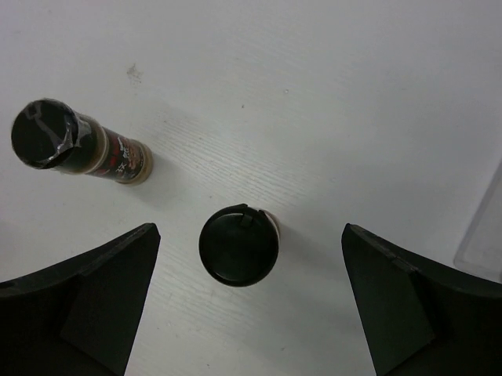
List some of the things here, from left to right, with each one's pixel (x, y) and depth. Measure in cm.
spice bottle: [47, 133]; 17.1 cm
clear plastic container: [479, 254]; 23.2 cm

